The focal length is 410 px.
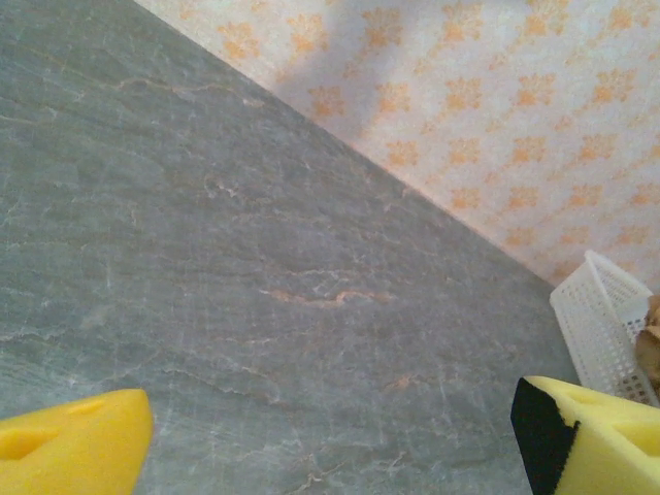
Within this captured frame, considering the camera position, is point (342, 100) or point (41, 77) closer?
point (41, 77)

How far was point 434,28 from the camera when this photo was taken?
496mm

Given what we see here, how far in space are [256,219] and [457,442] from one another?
32.6 cm

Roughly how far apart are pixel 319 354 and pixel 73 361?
0.675ft

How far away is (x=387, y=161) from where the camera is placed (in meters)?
0.644

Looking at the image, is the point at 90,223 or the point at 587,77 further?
the point at 587,77

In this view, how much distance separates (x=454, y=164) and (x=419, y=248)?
15.4cm

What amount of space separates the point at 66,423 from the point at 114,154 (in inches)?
14.14

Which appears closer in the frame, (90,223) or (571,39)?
(90,223)

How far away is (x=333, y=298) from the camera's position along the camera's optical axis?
44.2 centimetres

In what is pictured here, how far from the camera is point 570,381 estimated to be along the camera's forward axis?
64.7 cm

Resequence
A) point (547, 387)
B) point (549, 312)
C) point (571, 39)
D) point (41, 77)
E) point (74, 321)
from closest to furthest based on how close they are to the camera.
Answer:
point (547, 387) < point (74, 321) < point (41, 77) < point (571, 39) < point (549, 312)

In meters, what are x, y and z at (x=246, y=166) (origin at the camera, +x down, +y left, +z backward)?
(-0.095, 0.090, -0.470)

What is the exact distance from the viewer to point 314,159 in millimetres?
553

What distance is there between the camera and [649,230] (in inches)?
27.28

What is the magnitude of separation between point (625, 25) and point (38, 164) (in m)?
0.633

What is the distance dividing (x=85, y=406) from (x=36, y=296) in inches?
10.03

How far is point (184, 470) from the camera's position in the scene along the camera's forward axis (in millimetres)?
278

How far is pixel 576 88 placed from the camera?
1.737ft

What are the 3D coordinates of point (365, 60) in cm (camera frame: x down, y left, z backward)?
(-24.8, -5.4, -53.3)

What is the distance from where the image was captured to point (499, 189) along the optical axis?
0.662 meters

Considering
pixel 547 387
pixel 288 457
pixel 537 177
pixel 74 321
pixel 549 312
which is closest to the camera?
pixel 547 387

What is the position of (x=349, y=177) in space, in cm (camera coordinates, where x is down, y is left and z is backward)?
(-10.1, -3.4, -57.9)
